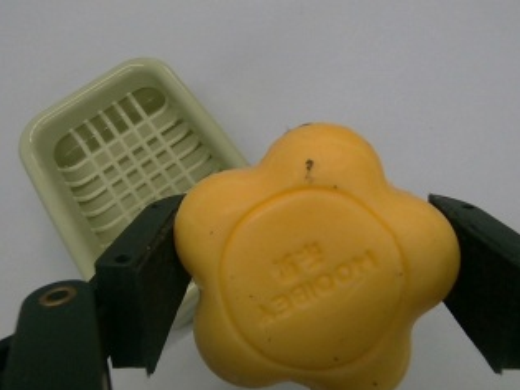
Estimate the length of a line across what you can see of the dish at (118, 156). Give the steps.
Real span ≈ 8.3 cm
Opposite edges: (47, 208), (195, 100)
Apparent span = sqrt((195 - 47)^2 + (208 - 100)^2) = 183 px
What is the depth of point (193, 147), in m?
0.182
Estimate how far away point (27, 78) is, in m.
0.226
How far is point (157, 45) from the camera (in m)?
0.228
